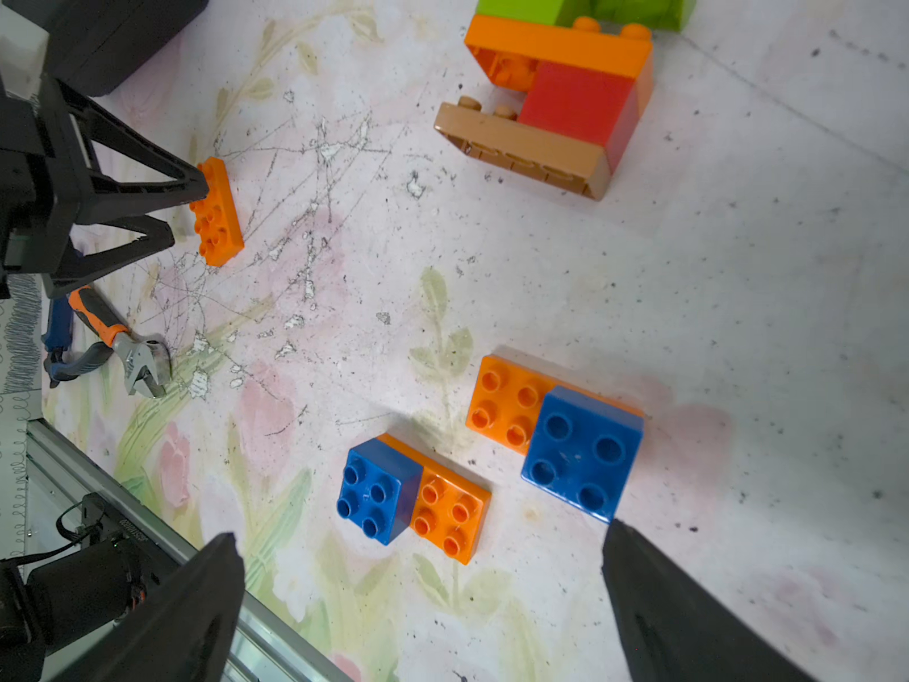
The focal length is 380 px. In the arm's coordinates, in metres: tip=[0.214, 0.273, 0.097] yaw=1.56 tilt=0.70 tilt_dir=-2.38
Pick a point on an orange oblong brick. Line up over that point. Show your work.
Orange oblong brick: at (453, 503)
Where the gripper would land: (522, 460)
Error right in the image: about -0.030 m
Error up in the image: about -0.020 m
Image right, in the arm's axes = (cos(yaw), sin(yaw)) = (cos(1.56), sin(1.56)) = (0.011, 1.000)
Image up, in the arm's axes = (-sin(yaw), cos(yaw)) = (-1.000, 0.011)
Move = error right * image right + error up * image up = -0.030 * (0.011, 1.000) + (-0.020) * (-1.000, 0.011) = (0.020, -0.030) m
New position = tip + move = (0.214, 0.273) + (0.020, -0.030) = (0.234, 0.243) m
Length of the move = sqrt(0.020^2 + (-0.030)^2) = 0.036 m
Already lined up (within 0.02 m)? 0.036 >= 0.02, so no
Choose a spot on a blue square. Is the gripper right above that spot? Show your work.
Blue square: at (586, 439)
Where the gripper would land: (522, 460)
Error right in the image: about 0.030 m
Error up in the image: about 0.019 m
Image right, in the arm's axes = (cos(yaw), sin(yaw)) = (cos(1.56), sin(1.56)) = (0.011, 1.000)
Image up, in the arm's axes = (-sin(yaw), cos(yaw)) = (-1.000, 0.011)
Move = error right * image right + error up * image up = 0.030 * (0.011, 1.000) + 0.019 * (-1.000, 0.011) = (-0.019, 0.030) m
New position = tip + move = (0.214, 0.273) + (-0.019, 0.030) = (0.195, 0.303) m
Length of the move = sqrt((-0.019)^2 + 0.030^2) = 0.036 m
Lined up (within 0.02 m)? 0.036 >= 0.02, so no
